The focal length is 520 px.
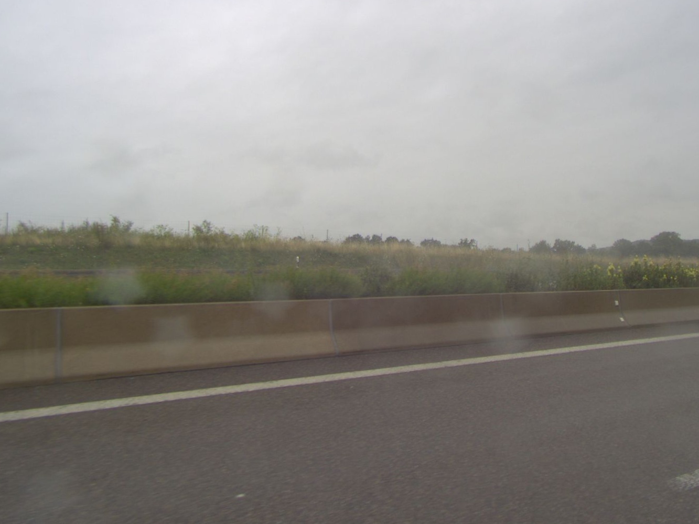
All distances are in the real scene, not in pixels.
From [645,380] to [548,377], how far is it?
118cm

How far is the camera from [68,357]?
6088 mm

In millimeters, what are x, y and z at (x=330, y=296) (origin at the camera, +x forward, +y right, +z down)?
(7977, -286, 511)

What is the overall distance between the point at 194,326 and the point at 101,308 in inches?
44.8

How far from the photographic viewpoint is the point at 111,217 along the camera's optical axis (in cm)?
2986

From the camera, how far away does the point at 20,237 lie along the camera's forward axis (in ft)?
83.2

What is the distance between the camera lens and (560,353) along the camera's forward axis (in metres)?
8.00

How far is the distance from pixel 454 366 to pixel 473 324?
2.04m

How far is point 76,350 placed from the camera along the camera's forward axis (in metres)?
6.10

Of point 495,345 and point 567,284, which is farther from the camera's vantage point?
point 567,284

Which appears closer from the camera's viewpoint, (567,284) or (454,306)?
(454,306)

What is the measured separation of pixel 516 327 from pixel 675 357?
8.44 feet

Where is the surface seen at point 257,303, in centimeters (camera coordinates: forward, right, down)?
(725, -128, 55)

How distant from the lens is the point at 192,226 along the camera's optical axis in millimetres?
32565

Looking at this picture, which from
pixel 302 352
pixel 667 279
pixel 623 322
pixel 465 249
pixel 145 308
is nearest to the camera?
pixel 145 308

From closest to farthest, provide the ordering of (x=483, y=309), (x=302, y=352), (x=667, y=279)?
(x=302, y=352) → (x=483, y=309) → (x=667, y=279)

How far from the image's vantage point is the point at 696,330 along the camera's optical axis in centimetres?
1047

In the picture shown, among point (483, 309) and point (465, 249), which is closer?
point (483, 309)

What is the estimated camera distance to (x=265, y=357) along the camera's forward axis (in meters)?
7.12

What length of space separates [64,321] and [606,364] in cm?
706

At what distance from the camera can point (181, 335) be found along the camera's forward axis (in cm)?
673

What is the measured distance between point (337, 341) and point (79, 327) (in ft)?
11.2

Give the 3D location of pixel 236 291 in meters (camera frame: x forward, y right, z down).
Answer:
(7.41, -1.61, 0.40)
